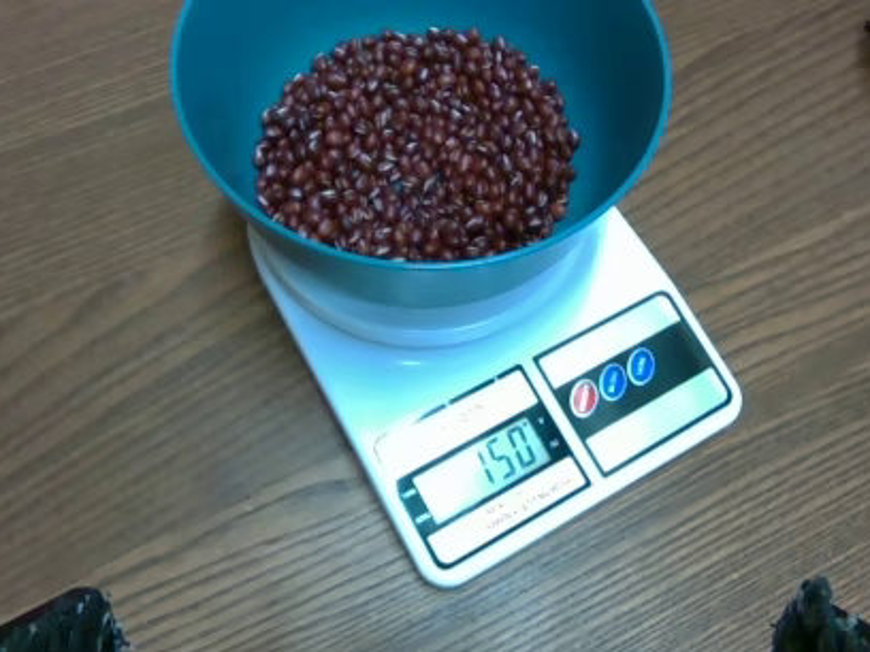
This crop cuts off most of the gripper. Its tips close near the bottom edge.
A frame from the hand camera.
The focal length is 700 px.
(1) How far do I shift left or right to line up with the display at (502,457)?
Solution: 0.018 m right.
(2) How far do I shift left or right to line up with the white scale at (344,369)?
Solution: 0.044 m left.
(3) Looking down the gripper's axis, how far ahead of the tips is the white scale at (344,369)?
Solution: 0.177 m.
(4) What's the along-axis gap between the gripper tips and the display at (502,457)?
Solution: 0.159 m.
